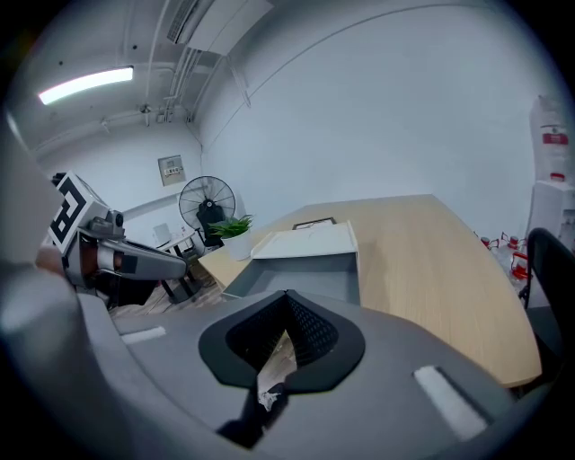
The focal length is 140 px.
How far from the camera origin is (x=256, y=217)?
6.132 ft

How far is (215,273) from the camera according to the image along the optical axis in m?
0.42

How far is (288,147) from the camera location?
113.9 centimetres

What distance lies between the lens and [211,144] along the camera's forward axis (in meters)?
1.99

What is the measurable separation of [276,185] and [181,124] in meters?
2.68

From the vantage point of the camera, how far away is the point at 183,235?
147.2 cm

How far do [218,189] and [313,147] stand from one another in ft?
4.77

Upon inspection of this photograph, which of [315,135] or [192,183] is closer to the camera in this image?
[315,135]

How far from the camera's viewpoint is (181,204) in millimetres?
1513

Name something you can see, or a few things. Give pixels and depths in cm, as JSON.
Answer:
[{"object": "drawer", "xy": [305, 279], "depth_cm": 28.9}]

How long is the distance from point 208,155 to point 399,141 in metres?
2.79

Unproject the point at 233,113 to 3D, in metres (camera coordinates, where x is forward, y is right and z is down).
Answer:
(1.414, -0.739, -1.487)

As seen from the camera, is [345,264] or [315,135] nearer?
[345,264]

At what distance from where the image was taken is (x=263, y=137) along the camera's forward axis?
1.27 metres

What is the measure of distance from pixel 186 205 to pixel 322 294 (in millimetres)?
2004

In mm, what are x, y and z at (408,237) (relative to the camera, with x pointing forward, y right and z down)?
(321, 347, 33)

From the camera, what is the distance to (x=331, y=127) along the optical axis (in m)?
0.84

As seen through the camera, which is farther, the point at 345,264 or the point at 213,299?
the point at 213,299
